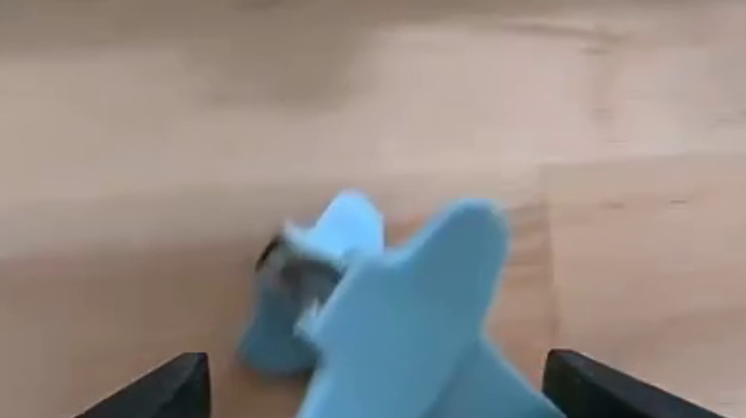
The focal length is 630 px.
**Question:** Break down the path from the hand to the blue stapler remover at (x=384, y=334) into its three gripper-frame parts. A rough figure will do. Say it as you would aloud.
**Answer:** Left by zero centimetres, then up by two centimetres, then back by two centimetres

